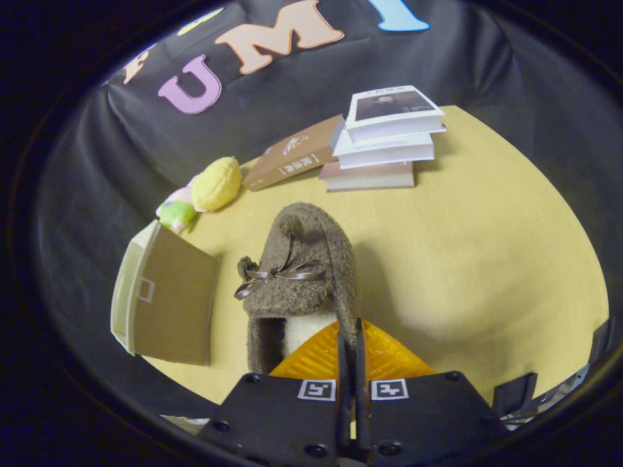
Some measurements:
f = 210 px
- What depth does the camera see the desk at (485, 259) at?
A) 19.8 cm B) 28.0 cm C) 14.1 cm
- A)
- I want to know how far the yellow plush toy at (216, 183) is from the camera.
A) 50.4 cm B) 35.8 cm
- A)
- Which is closer to where the photo was taken from, the spot at (366, 233) or the spot at (188, 272)?
A) the spot at (366, 233) B) the spot at (188, 272)
- A)
- State how much farther from the camera the spot at (210, 338) is than the spot at (392, 364).
A) 38.5 cm B) 26.7 cm C) 55.5 cm D) 18.5 cm
- B)
- I need to know if the spot at (455, 277) is closer than 49 cm to the camera.
A) Yes B) No
- A)
- I'm wondering how far the desk at (485, 259) is from the spot at (392, 364).
A) 5.1 cm B) 21.8 cm C) 44.8 cm D) 10.6 cm
- B)
- Guess how far the spot at (436, 334) is from the lens.
A) 9.3 cm B) 4.6 cm C) 2.2 cm D) 18.9 cm
- D)
